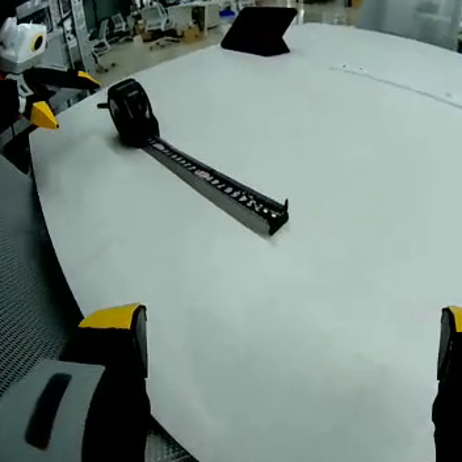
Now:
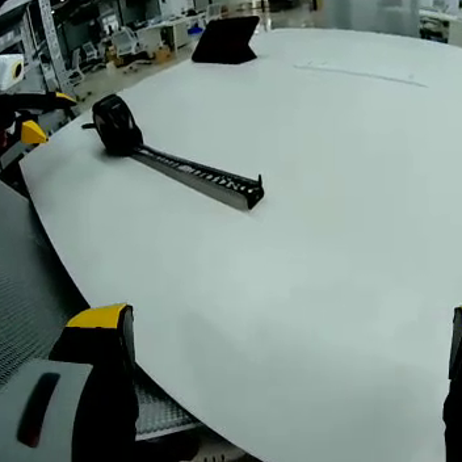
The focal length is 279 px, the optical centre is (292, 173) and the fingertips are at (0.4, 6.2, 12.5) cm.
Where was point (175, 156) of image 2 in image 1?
[192, 158]
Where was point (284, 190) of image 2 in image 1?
[309, 215]
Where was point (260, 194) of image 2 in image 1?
[284, 220]
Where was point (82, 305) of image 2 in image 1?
[74, 309]
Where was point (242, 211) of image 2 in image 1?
[262, 237]
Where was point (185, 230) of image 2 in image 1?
[196, 248]
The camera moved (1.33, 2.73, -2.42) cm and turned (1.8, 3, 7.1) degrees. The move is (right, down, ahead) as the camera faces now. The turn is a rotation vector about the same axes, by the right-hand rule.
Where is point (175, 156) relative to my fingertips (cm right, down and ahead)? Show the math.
Same point in image 1: (192, 158)
Lens distortion: small
Without the rotation = (192, 158) rotated by (-1.8, -3, -7.1) degrees = (175, 180)
Shift in y = 180 - 156 = 24 px
Pixels from centre = 180 - 173 = 7 px
Depth = (focal length · move down - pixels from centre · move ahead) / shift = (279 · 2.73 - 7 · (-2.42)) / 24 = (761.67 - (-16.94)) / 24 = 778.61 / 24 = 32.4 cm
Right of the camera ≈ -14.6 cm
Down from the camera ≈ -2.1 cm
From the fingertips = (right, down, depth) - fingertips = (-14.6, -2.1, 32.4) - (0.4, 6.2, 12.5) = (-15.0, -8.3, 19.9) cm
Between the fingers? no
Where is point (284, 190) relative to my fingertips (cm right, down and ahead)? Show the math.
Same point in image 1: (309, 215)
Lens distortion: small
Without the rotation = (309, 215) rotated by (-1.8, -3, -7.1) degrees = (300, 222)
Shift in y = 222 - 190 = 32 px
Pixels from centre = 222 - 173 = 49 px
Depth = (focal length · move down - pixels from centre · move ahead) / shift = (279 · 2.73 - 49 · (-2.42)) / 32 = (761.67 - (-118.58)) / 32 = 880.25 / 32 = 27.5 cm
Right of the camera = (x - centre x) · depth / focal length = (284 - 292) · 27.5 / 279 = -0.8 cm
Down from the camera = (y - centre y) · depth / focal length = (190 - 173) · 27.5 / 279 = 1.7 cm
From the fingertips = (right, down, depth) - fingertips = (-0.8, 1.7, 27.5) - (0.4, 6.2, 12.5) = (-1.2, -4.5, 15.0) cm
Between the fingers? no
